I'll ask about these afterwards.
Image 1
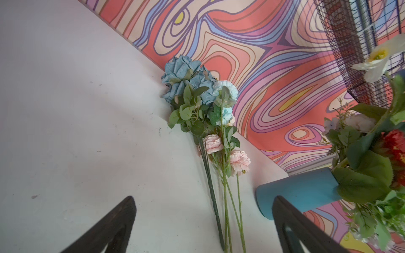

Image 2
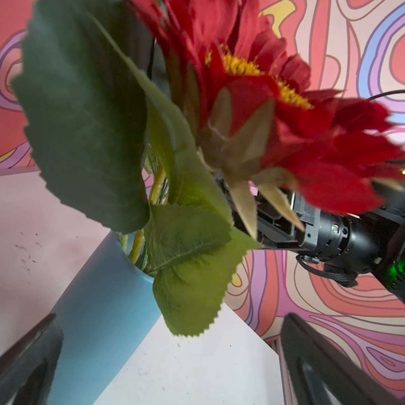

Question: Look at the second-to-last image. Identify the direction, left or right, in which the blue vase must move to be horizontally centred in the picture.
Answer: left

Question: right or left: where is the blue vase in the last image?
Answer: left

